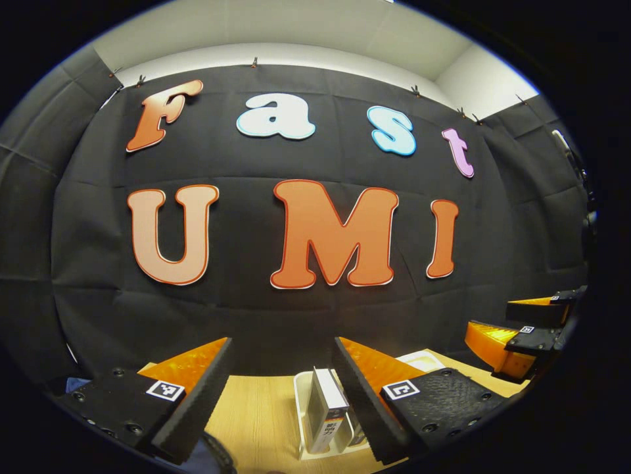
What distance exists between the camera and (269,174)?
524 millimetres

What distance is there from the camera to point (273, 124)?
53.1 centimetres

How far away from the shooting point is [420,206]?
0.61m

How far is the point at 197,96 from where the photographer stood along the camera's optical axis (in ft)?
1.59

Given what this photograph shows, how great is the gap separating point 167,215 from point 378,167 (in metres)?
0.63

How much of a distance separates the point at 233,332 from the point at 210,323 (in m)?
0.07

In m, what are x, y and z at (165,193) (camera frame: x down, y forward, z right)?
(-0.143, 0.469, -0.413)

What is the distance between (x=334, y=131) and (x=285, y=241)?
39.8cm

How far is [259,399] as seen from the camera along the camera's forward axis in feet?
1.35

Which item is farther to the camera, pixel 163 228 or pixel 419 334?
pixel 419 334

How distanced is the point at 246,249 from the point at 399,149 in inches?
23.31

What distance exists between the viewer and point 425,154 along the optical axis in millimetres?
629

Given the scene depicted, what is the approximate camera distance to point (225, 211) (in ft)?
1.65

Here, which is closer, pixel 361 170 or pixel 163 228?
pixel 163 228

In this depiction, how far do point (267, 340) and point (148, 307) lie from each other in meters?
0.40

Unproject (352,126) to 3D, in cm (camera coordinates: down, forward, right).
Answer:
(-39.2, 57.7, 13.2)

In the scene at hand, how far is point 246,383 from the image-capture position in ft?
1.59

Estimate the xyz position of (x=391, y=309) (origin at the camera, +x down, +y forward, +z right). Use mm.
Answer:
(243, 578, 239)

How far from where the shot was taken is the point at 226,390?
42.7 centimetres

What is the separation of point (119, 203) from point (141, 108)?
17.47 inches

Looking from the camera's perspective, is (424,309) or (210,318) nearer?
(210,318)
